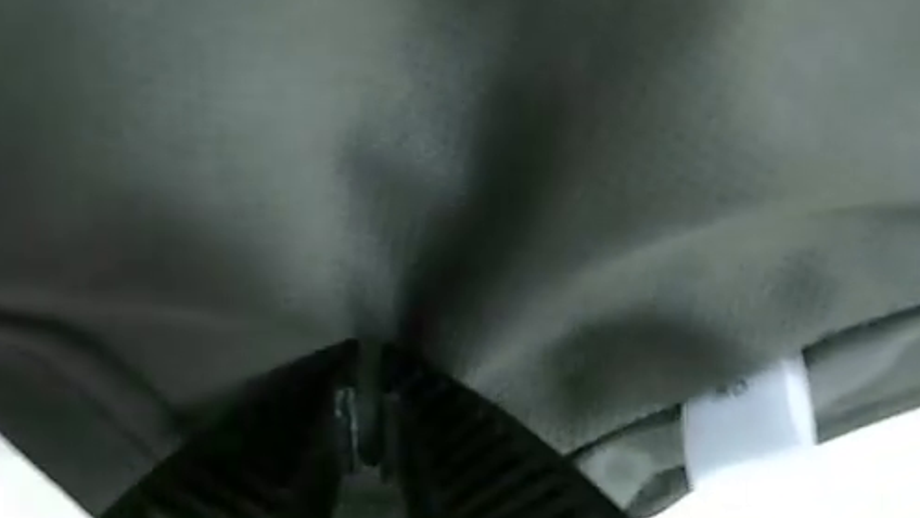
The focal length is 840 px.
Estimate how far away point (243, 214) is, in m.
0.11
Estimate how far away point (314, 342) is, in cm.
12.5
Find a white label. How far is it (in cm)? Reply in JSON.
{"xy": [759, 416], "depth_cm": 12.6}
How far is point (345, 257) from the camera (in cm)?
11.8
